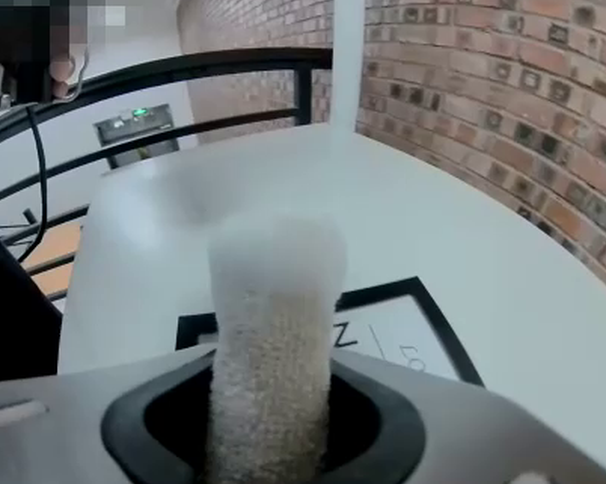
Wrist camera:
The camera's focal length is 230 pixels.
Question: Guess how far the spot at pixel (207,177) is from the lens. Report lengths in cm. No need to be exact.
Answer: 33 cm

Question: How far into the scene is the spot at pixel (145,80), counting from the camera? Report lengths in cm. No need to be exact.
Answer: 45 cm

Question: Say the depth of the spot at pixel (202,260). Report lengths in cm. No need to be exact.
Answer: 20 cm

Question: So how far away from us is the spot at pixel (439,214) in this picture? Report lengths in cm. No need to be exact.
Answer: 28 cm

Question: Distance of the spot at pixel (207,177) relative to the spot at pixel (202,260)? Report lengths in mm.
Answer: 186 mm

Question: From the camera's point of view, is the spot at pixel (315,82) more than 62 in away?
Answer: No

